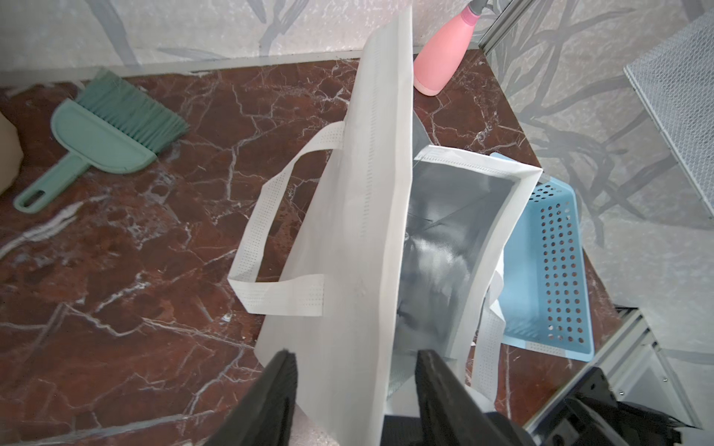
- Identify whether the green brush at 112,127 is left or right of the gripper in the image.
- left
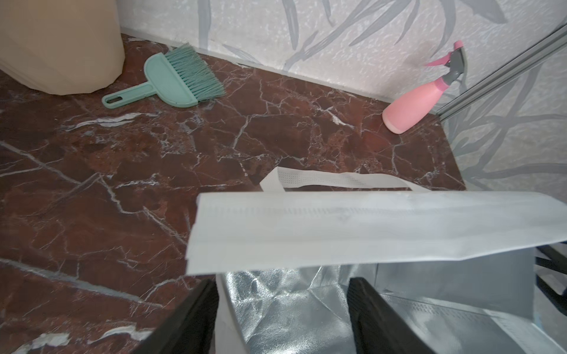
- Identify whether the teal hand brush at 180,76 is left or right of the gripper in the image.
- left
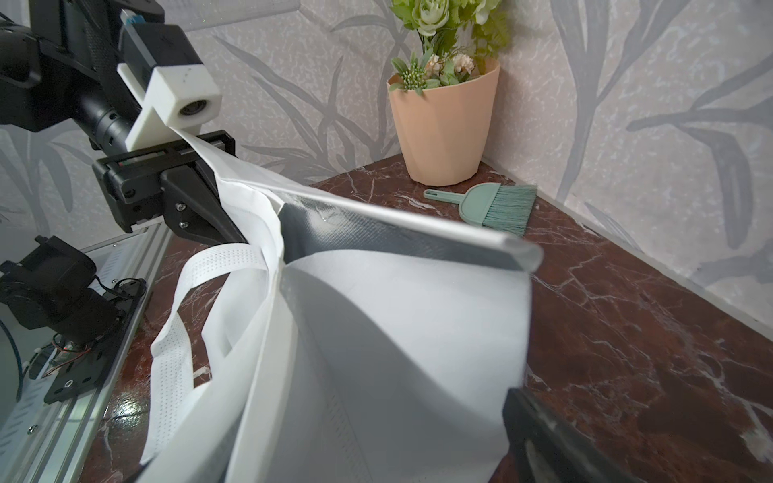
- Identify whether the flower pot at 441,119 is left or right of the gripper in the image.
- right
